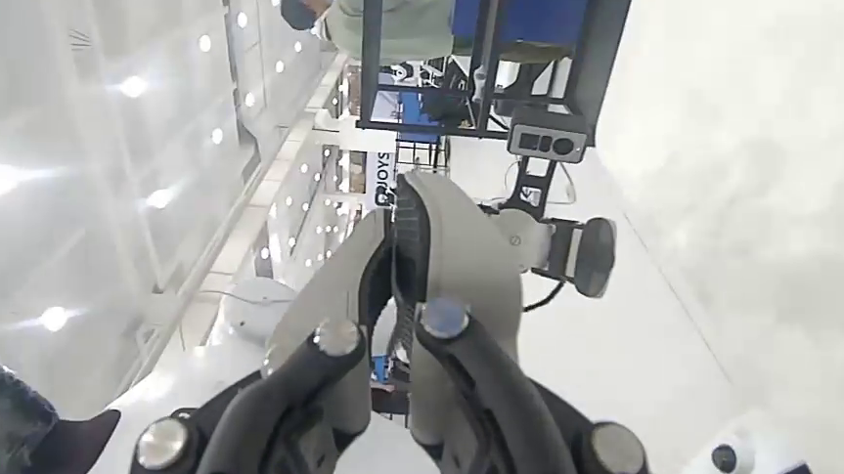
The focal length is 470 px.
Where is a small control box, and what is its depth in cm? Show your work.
Location: (543, 133)
Edge pixels: (510, 129), (587, 138)
Span in pixels = sqrt((587 - 510)^2 + (138 - 129)^2) = 78 px
True span ≈ 6.3 cm
Depth = focal length * true span / span in pixels = 470 * 6.3 / 78 = 38.0 cm
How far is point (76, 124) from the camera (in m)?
3.873
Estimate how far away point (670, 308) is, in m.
1.541
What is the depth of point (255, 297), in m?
0.624
